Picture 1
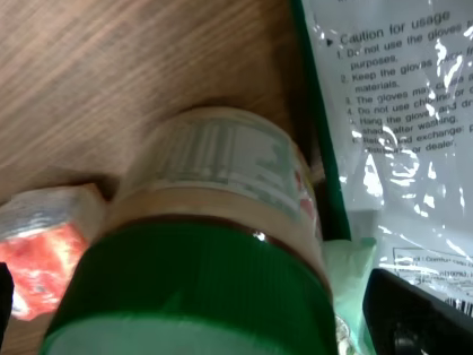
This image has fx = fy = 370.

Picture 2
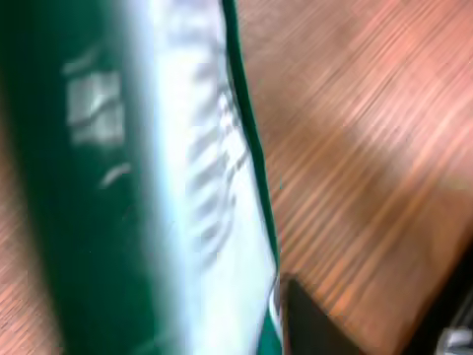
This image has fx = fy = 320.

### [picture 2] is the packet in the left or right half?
left

